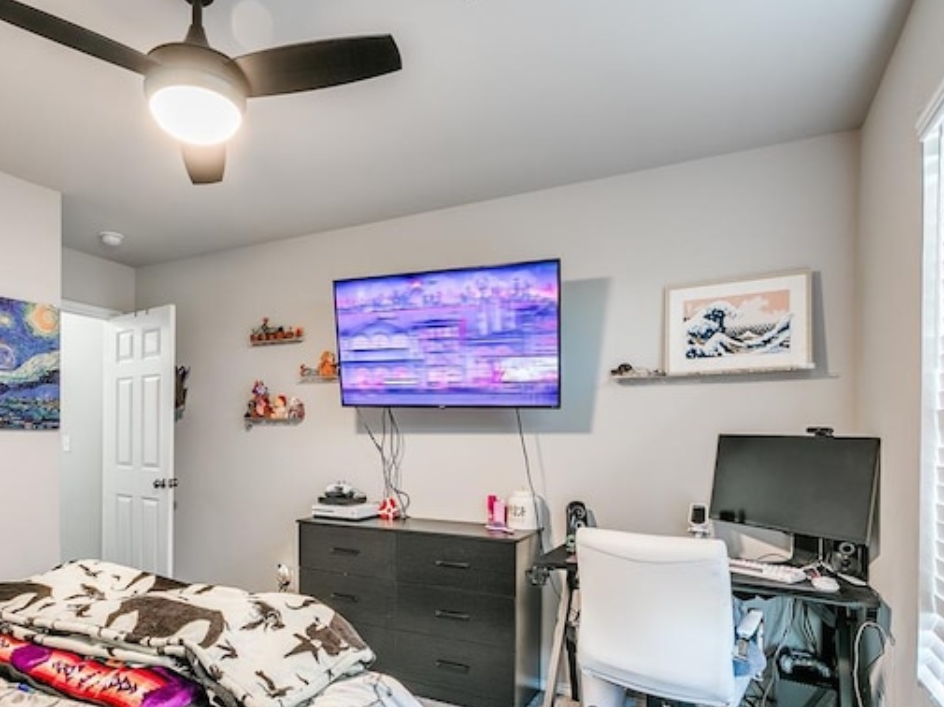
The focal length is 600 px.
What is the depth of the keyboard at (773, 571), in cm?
221.6
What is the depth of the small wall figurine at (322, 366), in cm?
368.2
